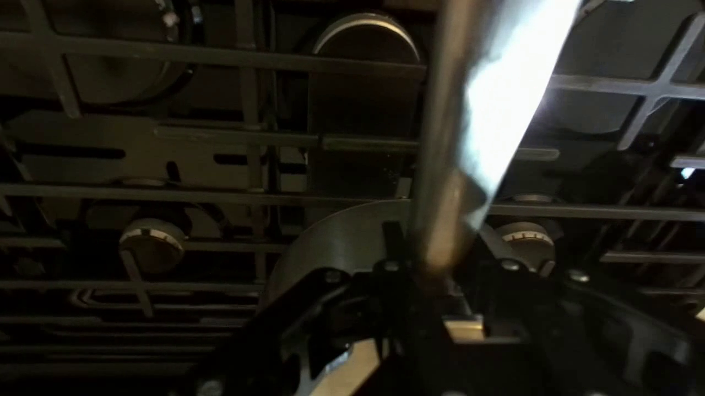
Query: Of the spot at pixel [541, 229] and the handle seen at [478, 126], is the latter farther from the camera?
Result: no
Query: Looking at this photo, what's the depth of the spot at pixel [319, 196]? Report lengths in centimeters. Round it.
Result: About 30 centimeters.
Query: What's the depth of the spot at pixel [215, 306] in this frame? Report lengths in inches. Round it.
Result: 15 inches or so.
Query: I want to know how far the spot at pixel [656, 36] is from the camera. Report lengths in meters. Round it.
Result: It's about 0.26 meters away.
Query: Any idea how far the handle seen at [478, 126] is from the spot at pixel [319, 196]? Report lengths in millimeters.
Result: Approximately 204 millimeters.
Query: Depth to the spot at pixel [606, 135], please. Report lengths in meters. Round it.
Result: I'd say 0.32 meters.
